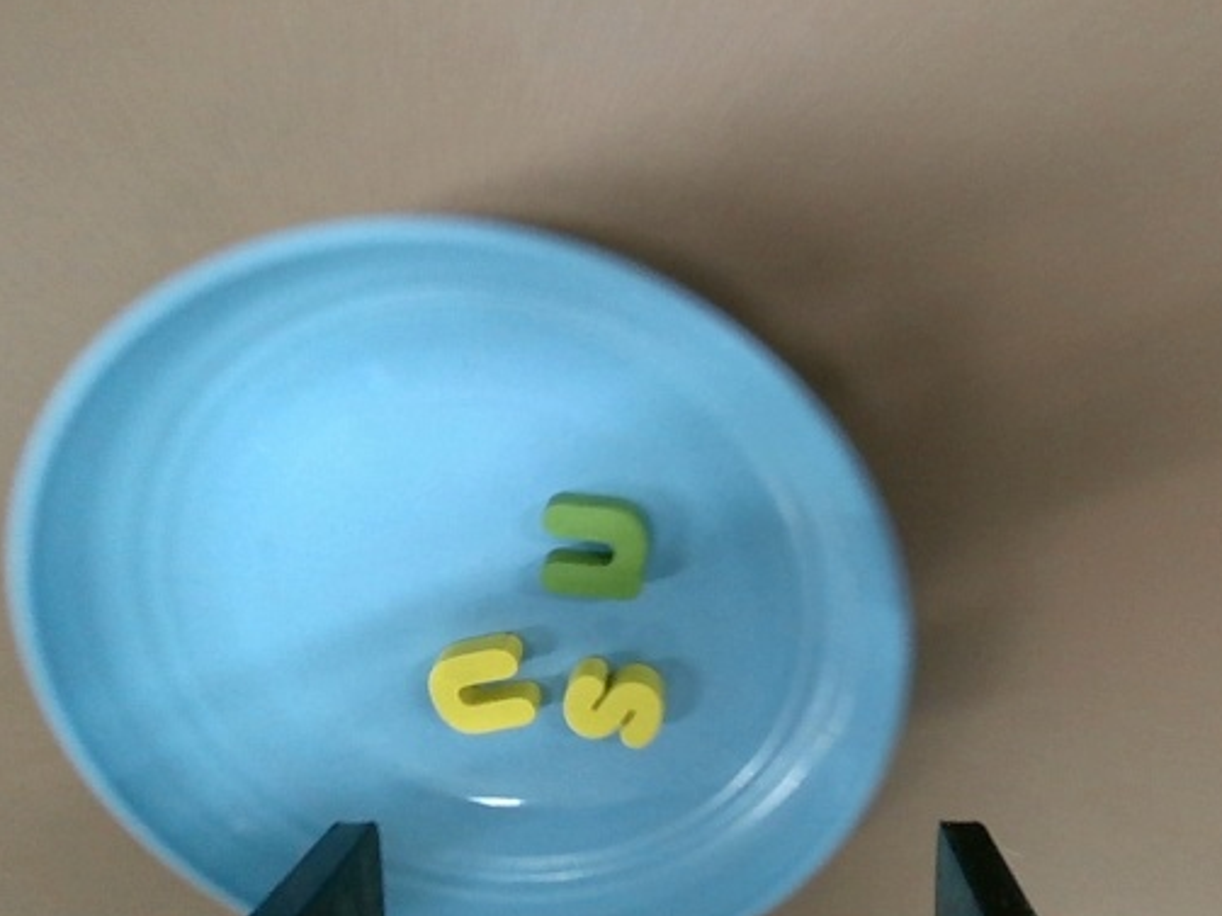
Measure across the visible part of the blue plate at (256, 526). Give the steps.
True size: about 19.5 cm
Edges: (39, 419), (881, 774)
Apparent size = sqrt((881 - 39)^2 + (774 - 419)^2) = 914 px
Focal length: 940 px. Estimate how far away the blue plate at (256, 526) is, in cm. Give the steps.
Depth = focal length * true size / apparent size = 940 * 19.5 / 914 = 20.1 cm
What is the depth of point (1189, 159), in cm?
19.2
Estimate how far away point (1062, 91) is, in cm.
18.7
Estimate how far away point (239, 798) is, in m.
0.237
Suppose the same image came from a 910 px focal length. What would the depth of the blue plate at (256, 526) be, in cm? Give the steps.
Depth = focal length * true size / apparent size = 910 * 19.5 / 914 = 19.4 cm
